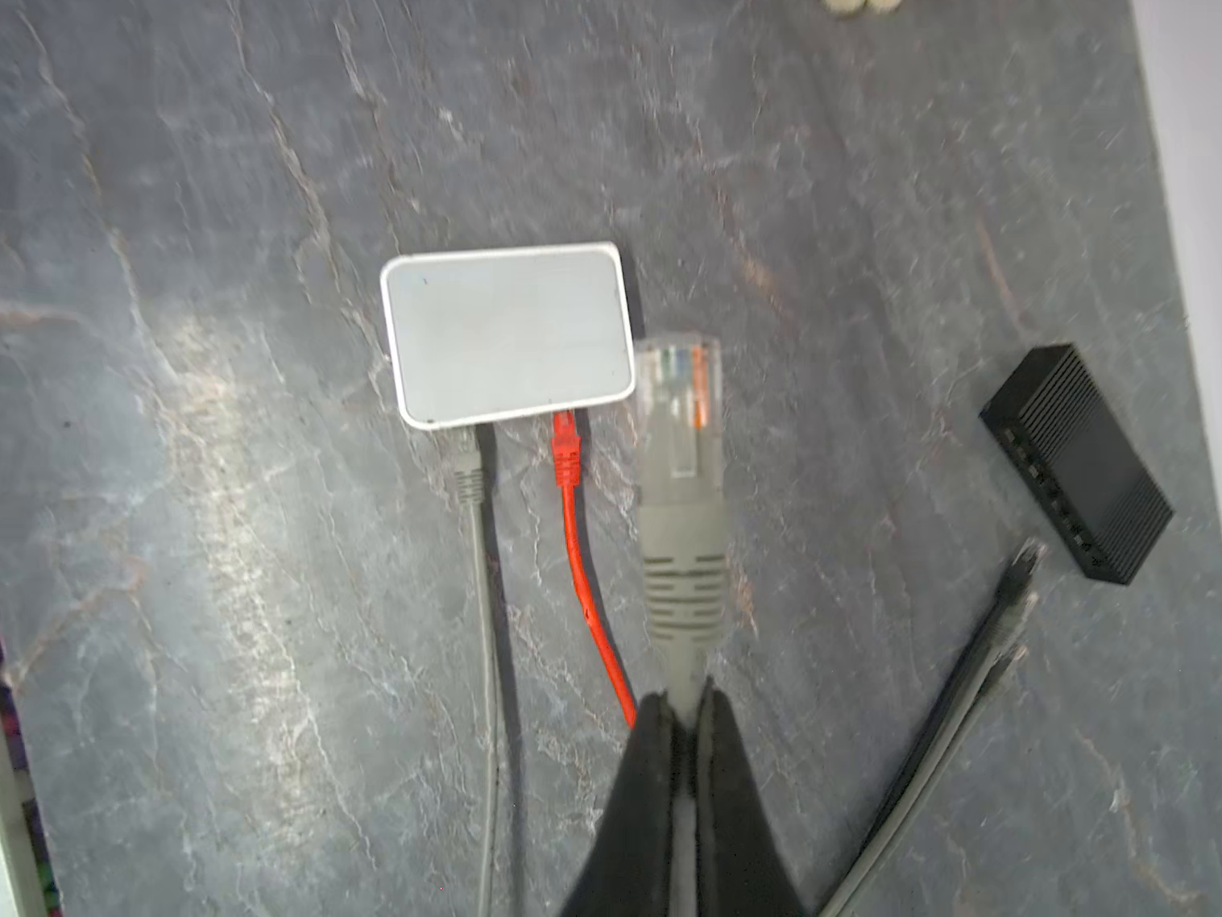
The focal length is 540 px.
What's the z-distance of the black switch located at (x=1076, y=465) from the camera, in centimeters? approx. 34.0 cm
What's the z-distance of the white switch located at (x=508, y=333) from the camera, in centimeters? approx. 24.2 cm
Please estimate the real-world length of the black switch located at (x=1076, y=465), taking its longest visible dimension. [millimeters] approx. 146 mm
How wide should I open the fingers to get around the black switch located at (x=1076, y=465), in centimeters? approx. 7.1 cm
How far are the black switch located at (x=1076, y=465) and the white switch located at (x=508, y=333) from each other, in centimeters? approx. 34.5 cm
